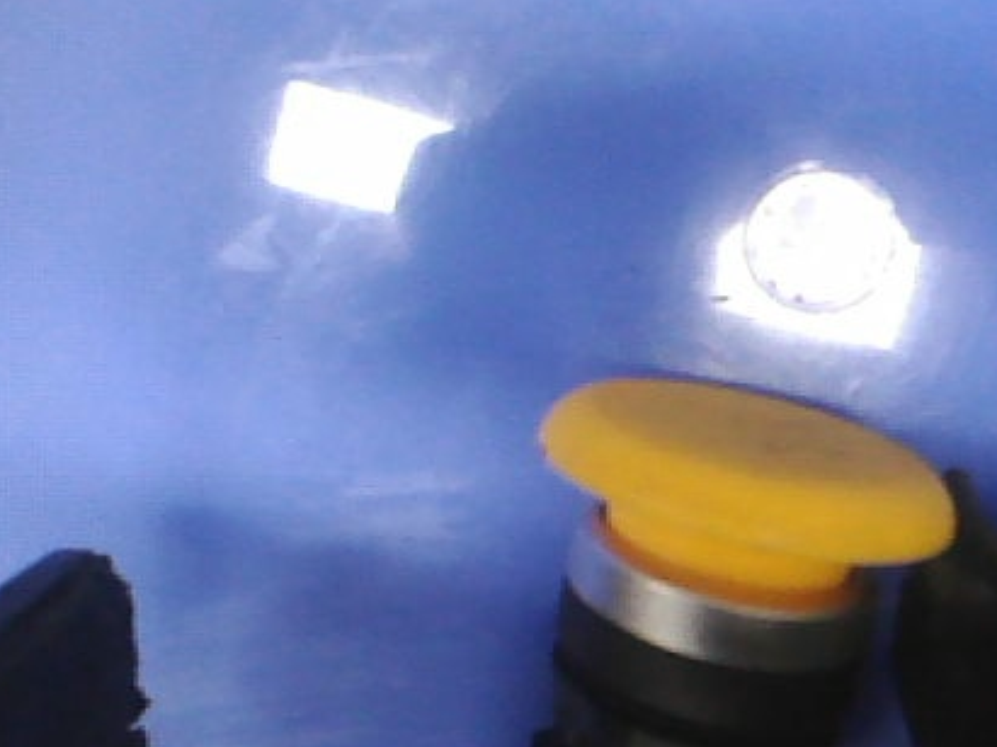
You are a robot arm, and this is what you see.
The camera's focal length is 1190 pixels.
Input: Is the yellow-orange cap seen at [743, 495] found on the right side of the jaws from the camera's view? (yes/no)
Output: Yes.
